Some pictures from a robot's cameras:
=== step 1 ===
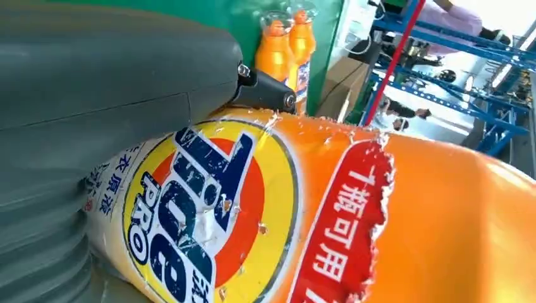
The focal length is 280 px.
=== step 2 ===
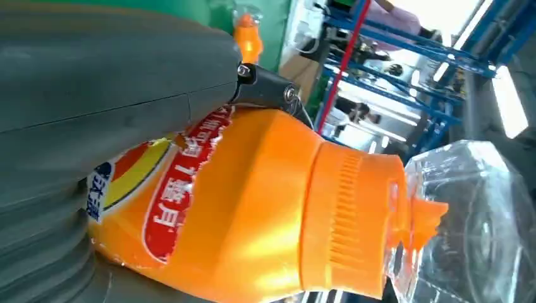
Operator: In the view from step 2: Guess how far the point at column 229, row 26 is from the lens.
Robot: Approx. 23.0 in.
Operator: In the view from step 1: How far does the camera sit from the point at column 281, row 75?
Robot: Approx. 20.5 in.
